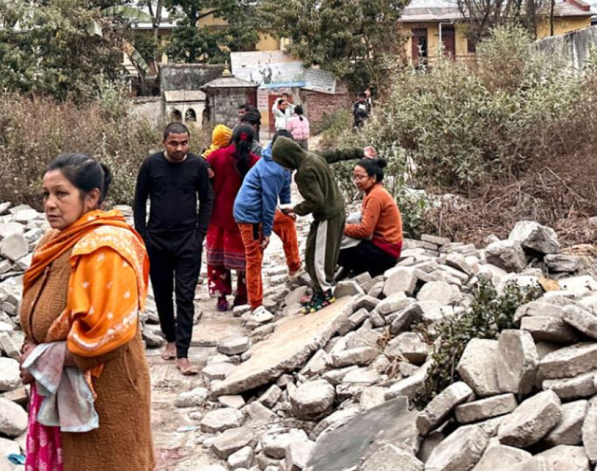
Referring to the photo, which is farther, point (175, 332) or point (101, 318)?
point (175, 332)

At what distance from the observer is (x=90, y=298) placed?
2867 mm

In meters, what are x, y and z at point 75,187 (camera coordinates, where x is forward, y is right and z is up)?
(3.00, -0.82, 0.18)

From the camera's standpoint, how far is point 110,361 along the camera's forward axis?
9.89ft

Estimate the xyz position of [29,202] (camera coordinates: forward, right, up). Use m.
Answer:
(12.34, -4.06, 0.49)

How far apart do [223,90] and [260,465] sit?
78.7 feet

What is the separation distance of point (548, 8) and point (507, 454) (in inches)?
1249

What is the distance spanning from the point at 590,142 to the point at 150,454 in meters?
8.43

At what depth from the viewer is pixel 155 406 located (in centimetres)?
582

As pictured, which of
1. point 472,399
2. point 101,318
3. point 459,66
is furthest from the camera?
point 459,66

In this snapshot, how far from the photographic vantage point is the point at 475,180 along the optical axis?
34.6 feet

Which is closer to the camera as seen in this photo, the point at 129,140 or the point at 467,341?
the point at 467,341

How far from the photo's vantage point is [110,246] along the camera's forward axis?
9.53 ft

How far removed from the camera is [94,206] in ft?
10.1

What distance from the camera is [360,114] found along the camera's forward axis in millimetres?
20859

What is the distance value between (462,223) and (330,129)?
53.8 ft

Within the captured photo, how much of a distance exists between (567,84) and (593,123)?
45.6 inches

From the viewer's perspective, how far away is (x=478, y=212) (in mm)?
9414

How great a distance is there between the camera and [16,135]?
1304 centimetres

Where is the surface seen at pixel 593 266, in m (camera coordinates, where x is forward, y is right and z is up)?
(7.43, 2.68, -0.28)

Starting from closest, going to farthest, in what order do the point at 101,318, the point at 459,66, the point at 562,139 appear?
the point at 101,318, the point at 562,139, the point at 459,66

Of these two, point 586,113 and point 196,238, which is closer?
point 196,238

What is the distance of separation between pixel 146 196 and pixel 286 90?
81.0 ft
